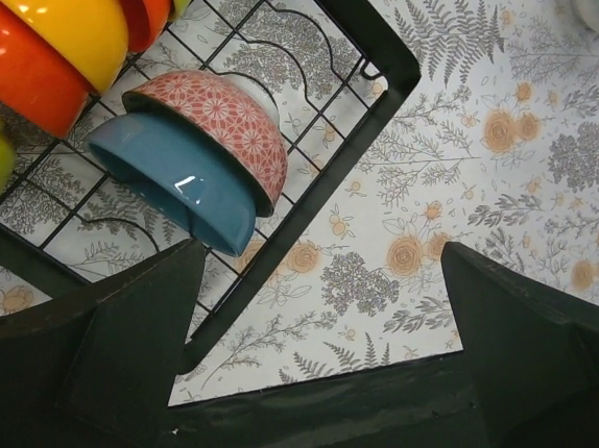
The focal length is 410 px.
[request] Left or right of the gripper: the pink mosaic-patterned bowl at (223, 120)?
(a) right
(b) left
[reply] (b) left
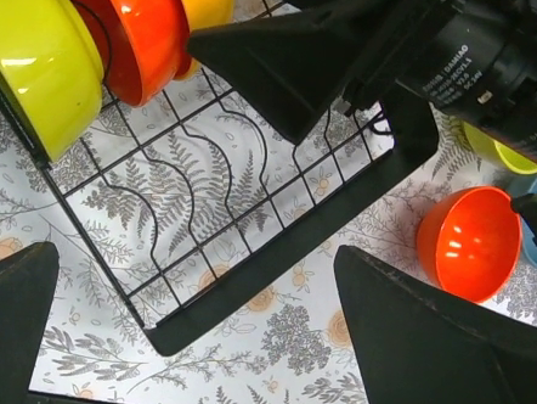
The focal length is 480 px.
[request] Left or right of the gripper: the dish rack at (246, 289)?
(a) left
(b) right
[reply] (b) right
